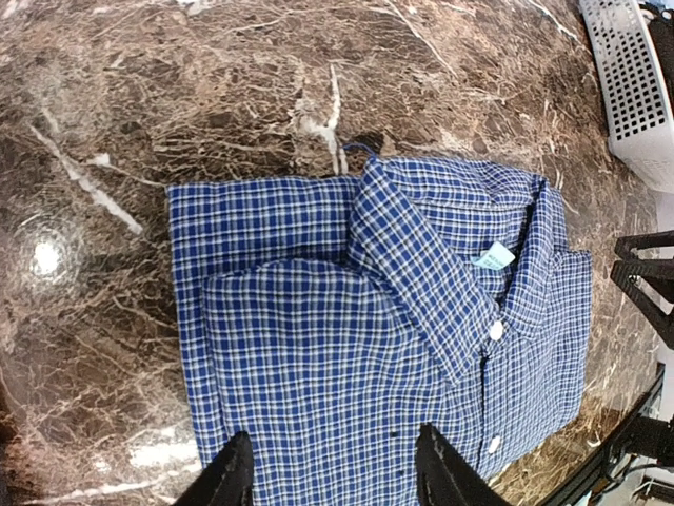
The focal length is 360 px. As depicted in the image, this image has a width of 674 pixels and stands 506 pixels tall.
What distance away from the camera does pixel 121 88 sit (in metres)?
0.151

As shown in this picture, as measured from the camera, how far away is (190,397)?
0.148 m

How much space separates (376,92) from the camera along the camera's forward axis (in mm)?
211

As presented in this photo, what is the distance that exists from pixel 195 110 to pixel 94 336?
0.404 feet

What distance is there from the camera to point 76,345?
0.461 ft

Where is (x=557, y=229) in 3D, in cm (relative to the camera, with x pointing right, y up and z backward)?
(17.8, 1.9, -24.1)

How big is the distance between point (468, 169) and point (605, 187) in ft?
0.949

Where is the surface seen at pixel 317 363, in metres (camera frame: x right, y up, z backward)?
(-0.005, -0.050, -0.161)

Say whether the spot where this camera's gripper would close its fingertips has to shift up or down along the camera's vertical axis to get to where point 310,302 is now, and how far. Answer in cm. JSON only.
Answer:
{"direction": "up", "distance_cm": 3.4}

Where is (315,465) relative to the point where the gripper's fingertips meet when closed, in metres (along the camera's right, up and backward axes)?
(-0.009, -0.053, -0.070)

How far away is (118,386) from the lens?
5.82 inches

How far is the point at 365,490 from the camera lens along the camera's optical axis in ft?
0.570

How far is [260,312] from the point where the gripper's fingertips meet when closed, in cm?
7.1

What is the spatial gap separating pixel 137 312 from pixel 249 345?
0.058m

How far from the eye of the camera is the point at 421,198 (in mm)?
175

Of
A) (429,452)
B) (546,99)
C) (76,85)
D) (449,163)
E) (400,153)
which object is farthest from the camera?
(546,99)

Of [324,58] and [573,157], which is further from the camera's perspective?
[573,157]

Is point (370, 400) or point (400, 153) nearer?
point (370, 400)

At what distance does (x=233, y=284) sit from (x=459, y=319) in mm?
116

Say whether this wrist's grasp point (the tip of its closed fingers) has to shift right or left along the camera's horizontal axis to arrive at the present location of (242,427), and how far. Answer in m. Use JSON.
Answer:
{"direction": "left", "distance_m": 0.042}

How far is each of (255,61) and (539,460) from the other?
41.7cm

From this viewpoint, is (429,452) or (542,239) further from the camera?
(542,239)

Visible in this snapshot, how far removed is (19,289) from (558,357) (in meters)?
0.350

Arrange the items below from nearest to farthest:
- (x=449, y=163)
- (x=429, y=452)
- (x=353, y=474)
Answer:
(x=429, y=452), (x=353, y=474), (x=449, y=163)

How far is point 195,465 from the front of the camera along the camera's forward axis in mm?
160

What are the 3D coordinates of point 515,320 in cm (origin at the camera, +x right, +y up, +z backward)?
(11.6, -4.1, -20.1)

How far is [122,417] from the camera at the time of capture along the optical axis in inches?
5.80
